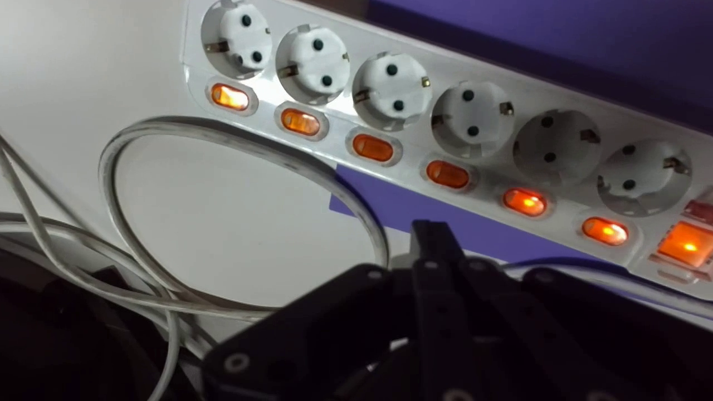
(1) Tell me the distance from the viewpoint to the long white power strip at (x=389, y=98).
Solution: roughly 0.220 m
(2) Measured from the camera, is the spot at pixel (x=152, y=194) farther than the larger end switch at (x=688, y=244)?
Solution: yes
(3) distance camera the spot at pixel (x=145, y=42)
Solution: roughly 0.261 m
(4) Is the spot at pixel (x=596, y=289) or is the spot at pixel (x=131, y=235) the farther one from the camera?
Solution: the spot at pixel (x=131, y=235)
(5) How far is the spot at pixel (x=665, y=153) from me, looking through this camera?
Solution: roughly 0.201 m
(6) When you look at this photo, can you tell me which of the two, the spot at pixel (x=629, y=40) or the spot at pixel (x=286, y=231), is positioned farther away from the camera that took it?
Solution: the spot at pixel (x=286, y=231)
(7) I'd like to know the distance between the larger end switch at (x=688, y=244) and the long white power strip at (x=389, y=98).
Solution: roughly 0.166 m
